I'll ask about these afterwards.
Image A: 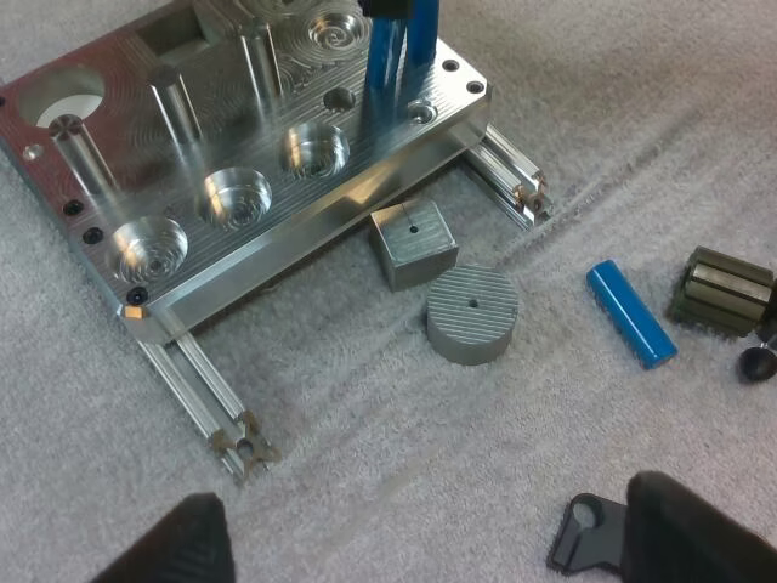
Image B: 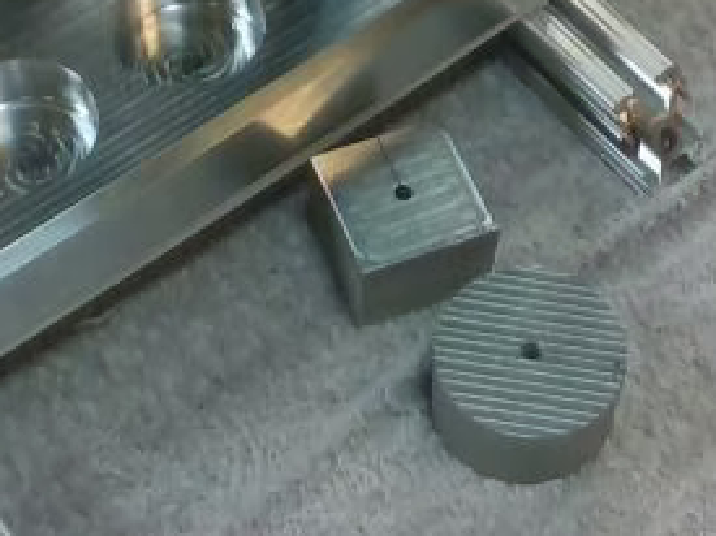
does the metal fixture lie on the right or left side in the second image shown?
left
